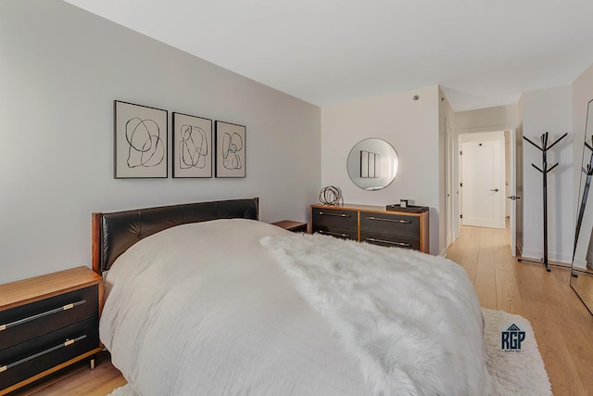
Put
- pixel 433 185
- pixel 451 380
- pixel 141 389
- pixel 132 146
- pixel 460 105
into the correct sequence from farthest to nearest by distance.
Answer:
pixel 460 105, pixel 433 185, pixel 132 146, pixel 141 389, pixel 451 380

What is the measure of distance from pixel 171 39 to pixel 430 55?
2379 mm

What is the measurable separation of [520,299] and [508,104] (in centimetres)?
334

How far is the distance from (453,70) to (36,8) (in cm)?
363

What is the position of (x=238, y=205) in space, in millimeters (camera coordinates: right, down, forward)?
(-618, 79, 2965)

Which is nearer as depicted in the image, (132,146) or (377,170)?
(132,146)

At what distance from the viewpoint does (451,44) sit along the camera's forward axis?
2463 millimetres

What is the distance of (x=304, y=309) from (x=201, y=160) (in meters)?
1.97

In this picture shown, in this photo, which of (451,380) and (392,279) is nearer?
(451,380)

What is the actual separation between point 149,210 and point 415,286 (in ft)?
6.60

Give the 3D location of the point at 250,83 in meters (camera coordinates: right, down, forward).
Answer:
(-0.54, -1.35, 3.25)

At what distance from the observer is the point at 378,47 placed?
2.53m

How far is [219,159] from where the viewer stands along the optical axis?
2.88m

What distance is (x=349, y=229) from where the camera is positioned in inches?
150

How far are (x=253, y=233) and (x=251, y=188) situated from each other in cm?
109

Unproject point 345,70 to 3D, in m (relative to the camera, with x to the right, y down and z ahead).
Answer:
(0.54, -1.40, 3.06)

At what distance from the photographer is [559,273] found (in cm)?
341

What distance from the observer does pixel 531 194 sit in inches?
156

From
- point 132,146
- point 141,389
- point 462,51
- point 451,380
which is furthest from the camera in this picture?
point 462,51

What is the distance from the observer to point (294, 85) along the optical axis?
351cm

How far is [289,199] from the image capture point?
12.8ft

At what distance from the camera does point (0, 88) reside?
5.42 ft

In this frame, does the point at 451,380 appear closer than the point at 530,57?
Yes
